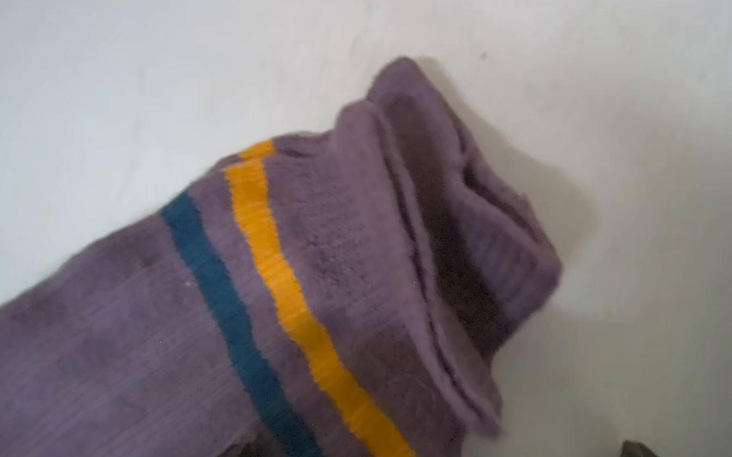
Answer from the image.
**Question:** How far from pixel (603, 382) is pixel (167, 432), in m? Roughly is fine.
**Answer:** 0.12 meters

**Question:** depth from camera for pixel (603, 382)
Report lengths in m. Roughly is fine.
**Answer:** 0.09 meters

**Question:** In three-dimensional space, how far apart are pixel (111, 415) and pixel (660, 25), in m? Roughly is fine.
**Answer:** 0.18 meters

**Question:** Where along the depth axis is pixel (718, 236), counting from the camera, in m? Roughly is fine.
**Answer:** 0.09 meters

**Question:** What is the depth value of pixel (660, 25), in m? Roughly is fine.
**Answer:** 0.10 meters

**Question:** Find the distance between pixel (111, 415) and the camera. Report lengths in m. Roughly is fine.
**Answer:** 0.11 meters

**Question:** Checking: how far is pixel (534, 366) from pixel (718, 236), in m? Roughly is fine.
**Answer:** 0.06 meters

